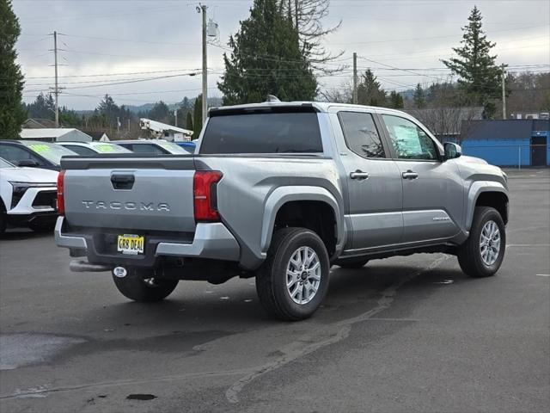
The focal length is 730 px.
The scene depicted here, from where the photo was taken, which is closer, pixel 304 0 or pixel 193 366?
pixel 193 366

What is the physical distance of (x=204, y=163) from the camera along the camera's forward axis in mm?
5727

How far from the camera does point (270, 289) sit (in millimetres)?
6254

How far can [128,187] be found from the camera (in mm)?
6102

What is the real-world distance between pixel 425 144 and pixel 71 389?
5.01m

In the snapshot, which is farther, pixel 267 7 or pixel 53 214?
pixel 267 7

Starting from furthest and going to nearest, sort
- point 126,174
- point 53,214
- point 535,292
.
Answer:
point 53,214 > point 535,292 > point 126,174

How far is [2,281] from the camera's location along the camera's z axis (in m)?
9.05

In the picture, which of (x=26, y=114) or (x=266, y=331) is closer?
(x=266, y=331)

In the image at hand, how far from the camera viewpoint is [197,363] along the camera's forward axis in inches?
211

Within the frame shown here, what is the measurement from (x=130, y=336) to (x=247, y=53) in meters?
38.6

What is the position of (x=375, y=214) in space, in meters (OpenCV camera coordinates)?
(1.00, 0.08, 7.27)

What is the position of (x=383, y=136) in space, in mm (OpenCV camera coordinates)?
(1154, -744, 7727)

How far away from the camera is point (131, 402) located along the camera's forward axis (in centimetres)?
455

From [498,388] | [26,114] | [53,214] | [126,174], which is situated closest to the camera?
[498,388]

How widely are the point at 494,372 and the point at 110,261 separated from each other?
10.6 ft

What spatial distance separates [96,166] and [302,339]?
2320 mm

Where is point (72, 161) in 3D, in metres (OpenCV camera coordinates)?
(-1.81, -0.40, 6.52)

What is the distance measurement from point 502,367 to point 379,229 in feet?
7.92

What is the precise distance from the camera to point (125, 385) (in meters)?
4.89

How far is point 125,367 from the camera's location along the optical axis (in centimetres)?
531

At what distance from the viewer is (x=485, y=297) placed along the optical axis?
7.61 metres

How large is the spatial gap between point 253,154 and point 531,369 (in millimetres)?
3117
